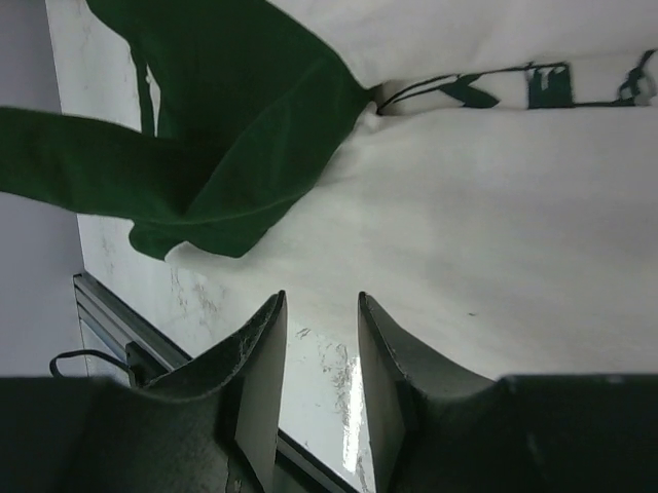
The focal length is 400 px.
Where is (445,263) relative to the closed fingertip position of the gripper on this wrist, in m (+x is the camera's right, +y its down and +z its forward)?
(0.057, -0.013, 0.039)

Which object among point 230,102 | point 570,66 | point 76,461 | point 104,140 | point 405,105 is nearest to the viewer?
point 76,461

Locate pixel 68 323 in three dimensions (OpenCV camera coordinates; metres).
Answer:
(-0.420, 0.123, 0.646)

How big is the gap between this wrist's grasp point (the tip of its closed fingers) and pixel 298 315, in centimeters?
12.5

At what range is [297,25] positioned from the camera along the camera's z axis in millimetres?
199

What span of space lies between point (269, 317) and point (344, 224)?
118 millimetres

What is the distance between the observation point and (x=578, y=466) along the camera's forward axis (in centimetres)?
3.0

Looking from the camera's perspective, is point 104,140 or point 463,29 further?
point 104,140

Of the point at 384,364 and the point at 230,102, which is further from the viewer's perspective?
the point at 230,102

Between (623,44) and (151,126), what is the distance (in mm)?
337

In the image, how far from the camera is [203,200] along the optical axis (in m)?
0.207

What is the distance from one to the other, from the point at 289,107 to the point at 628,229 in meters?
0.142

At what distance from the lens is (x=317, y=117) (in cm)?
18.6

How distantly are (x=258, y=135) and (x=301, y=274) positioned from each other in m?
0.100

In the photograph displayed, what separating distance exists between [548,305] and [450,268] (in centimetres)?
4.3

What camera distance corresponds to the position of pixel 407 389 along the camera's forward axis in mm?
67

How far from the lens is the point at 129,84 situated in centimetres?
37.2

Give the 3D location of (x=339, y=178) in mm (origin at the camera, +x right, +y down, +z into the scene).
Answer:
(7, -38, 222)

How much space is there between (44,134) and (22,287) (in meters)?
0.498

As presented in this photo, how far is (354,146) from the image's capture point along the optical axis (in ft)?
0.691

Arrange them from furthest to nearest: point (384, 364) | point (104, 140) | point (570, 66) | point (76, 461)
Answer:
point (104, 140) > point (570, 66) > point (384, 364) > point (76, 461)

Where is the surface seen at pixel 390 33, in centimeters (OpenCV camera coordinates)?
(2.7, -9.3, 17.4)

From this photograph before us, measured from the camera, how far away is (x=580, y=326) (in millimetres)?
154

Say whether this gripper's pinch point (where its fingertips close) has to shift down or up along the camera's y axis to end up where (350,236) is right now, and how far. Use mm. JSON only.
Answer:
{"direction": "up", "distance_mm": 27}

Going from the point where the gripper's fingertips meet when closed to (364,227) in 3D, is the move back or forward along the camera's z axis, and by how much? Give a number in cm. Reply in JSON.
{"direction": "forward", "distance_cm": 6.8}

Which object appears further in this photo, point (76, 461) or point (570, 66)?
point (570, 66)

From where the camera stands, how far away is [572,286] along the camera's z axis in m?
0.153
